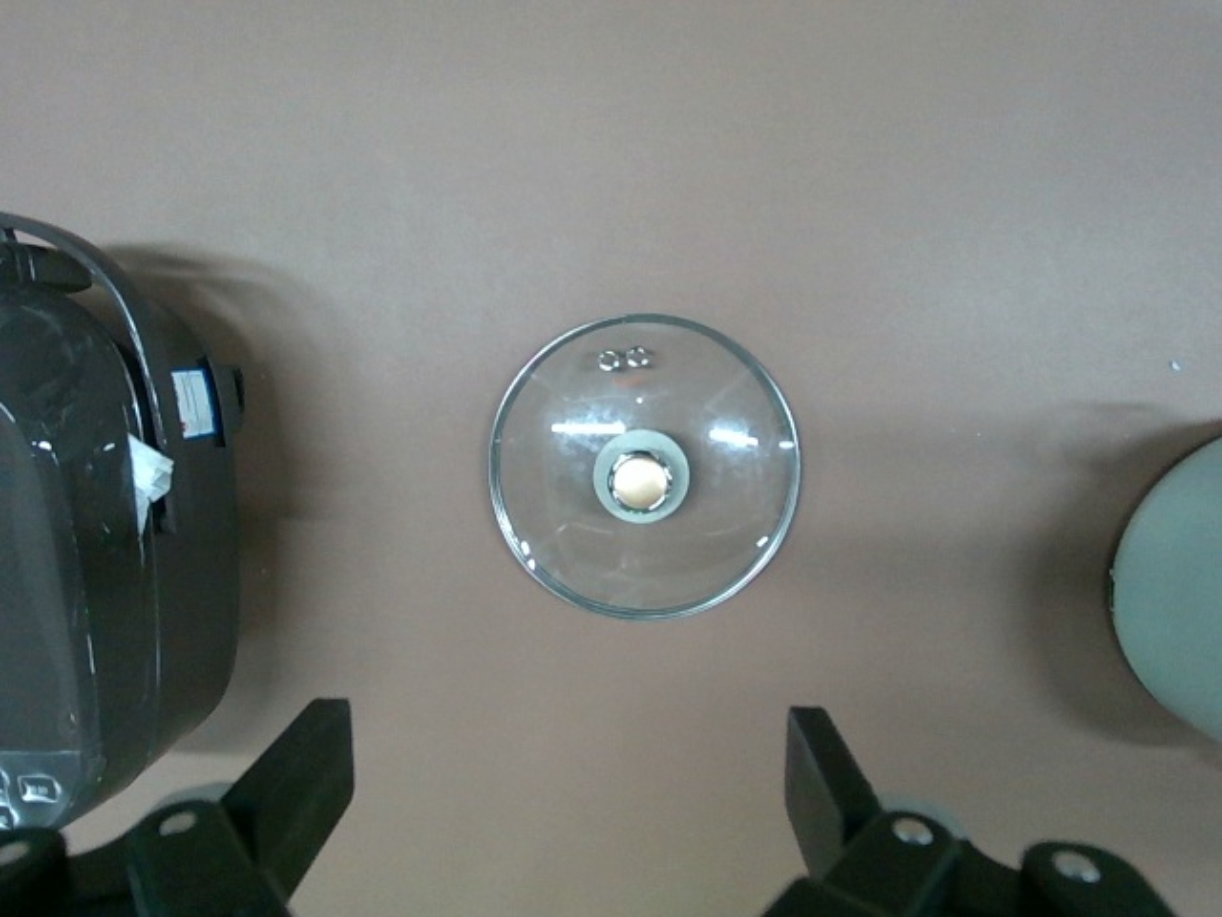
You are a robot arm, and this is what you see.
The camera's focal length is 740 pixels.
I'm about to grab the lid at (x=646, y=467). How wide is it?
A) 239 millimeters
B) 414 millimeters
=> A) 239 millimeters
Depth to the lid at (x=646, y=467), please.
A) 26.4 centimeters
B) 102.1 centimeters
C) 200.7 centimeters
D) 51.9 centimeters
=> D) 51.9 centimeters
